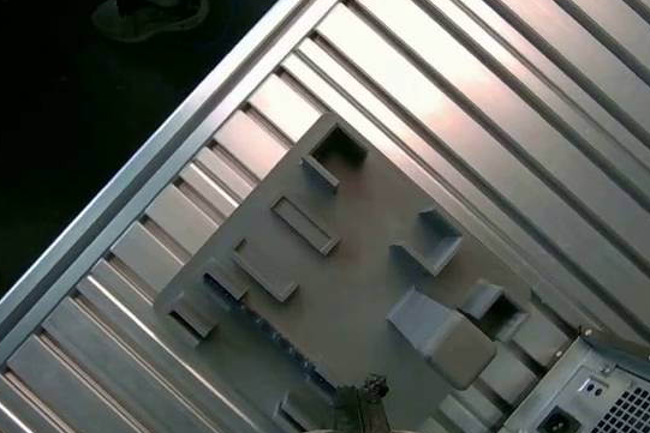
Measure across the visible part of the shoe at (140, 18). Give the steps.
True span ≈ 28.5 cm
Opposite edges: (93, 23), (206, 12)
Span in the image = sqrt((206 - 93)^2 + (23 - 12)^2) = 114 px
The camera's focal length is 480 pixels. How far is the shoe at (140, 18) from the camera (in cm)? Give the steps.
Distance from the camera = focal length * true span / span in the image = 480 * 28.5 / 114 = 120.0 cm
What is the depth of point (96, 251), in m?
0.371
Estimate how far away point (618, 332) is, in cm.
37.6
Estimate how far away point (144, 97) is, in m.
1.173
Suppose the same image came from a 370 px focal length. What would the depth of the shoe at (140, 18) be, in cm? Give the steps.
Distance from the camera = focal length * true span / span in the image = 370 * 28.5 / 114 = 92.5 cm
